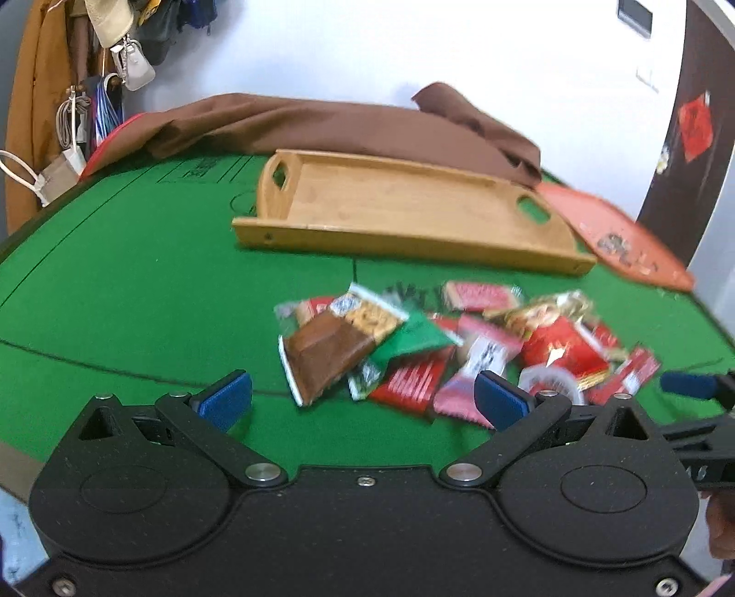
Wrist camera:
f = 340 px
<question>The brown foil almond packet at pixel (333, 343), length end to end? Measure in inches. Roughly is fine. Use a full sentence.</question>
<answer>The length of the brown foil almond packet at pixel (333, 343) is about 3 inches.</answer>
